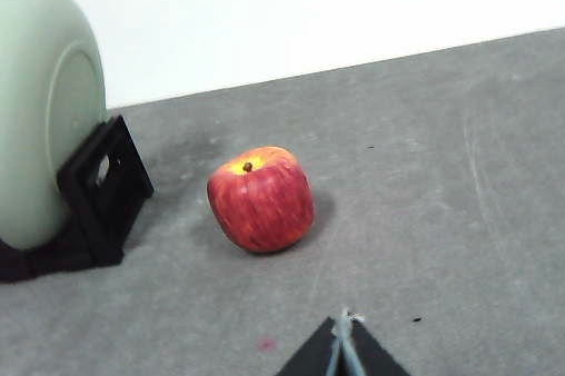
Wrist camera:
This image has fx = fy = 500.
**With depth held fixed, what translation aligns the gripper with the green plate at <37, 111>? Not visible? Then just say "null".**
19.8 cm to the left / 2.7 cm up.

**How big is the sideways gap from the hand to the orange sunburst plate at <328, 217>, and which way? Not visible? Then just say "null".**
null

